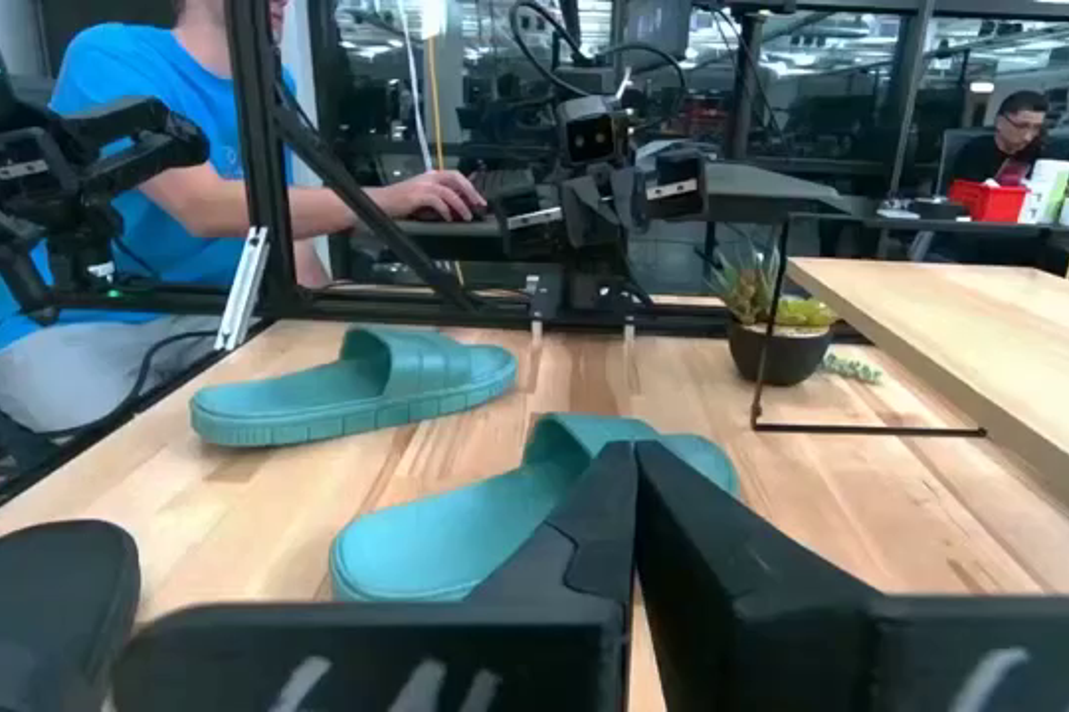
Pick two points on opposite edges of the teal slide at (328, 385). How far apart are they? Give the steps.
Real size ≈ 25.9 cm
Endpoints: (190, 412), (509, 352)
Size in pixels = √((509 - 190)² + (412 - 352)²) = 325 px
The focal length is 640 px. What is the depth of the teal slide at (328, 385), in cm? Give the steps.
Depth = focal length × real size / size in pixels = 640 × 25.9 / 325 = 51.0 cm
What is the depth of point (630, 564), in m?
0.066
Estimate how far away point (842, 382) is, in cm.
63.7
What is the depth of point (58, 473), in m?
0.428
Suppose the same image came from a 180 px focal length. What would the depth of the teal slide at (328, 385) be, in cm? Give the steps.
Depth = focal length × real size / size in pixels = 180 × 25.9 / 325 = 14.3 cm
